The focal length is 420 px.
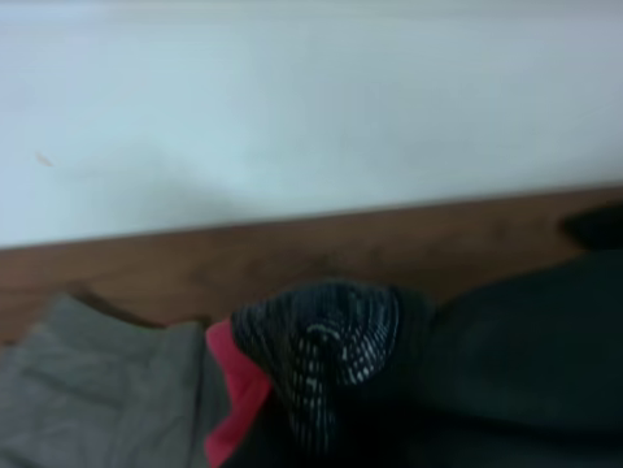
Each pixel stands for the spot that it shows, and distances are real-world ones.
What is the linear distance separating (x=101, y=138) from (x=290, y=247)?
32.6 centimetres

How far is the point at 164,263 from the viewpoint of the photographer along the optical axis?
0.685 metres

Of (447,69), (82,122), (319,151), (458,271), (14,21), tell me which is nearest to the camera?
(14,21)

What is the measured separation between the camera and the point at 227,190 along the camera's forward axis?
67.0 cm

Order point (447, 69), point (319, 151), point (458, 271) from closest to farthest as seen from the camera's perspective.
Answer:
1. point (447, 69)
2. point (319, 151)
3. point (458, 271)

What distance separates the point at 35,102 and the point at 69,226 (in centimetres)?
22.6

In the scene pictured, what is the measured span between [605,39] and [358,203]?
43.6 centimetres

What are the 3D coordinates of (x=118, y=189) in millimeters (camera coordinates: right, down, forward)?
(-285, -66, 625)

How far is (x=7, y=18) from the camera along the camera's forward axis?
0.430 meters

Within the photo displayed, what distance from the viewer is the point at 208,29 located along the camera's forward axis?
0.474m

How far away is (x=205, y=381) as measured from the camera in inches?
20.81

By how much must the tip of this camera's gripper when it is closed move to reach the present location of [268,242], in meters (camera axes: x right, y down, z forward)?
(-0.075, -0.020, 0.628)

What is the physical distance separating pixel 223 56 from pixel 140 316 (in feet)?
1.260

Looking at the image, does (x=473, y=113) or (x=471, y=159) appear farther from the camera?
(x=471, y=159)

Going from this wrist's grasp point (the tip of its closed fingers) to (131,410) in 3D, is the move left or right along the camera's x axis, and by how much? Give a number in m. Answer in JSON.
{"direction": "left", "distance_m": 0.198}

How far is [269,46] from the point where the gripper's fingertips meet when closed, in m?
0.484

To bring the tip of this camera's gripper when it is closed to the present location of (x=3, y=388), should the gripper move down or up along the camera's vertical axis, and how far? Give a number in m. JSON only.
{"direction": "down", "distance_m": 0.141}

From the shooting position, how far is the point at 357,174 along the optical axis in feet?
2.297

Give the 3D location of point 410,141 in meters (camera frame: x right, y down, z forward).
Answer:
(0.157, -0.147, 0.664)

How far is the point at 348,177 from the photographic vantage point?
27.61 inches

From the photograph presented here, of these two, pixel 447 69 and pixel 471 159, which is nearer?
pixel 447 69

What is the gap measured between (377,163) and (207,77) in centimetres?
30.0

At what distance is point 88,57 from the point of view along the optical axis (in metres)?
0.472

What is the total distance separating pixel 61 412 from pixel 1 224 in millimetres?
338

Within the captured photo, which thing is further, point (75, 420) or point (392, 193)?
point (392, 193)

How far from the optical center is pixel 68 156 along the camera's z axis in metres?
0.566

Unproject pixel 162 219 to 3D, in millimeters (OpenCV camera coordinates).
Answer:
(-243, -24, 692)
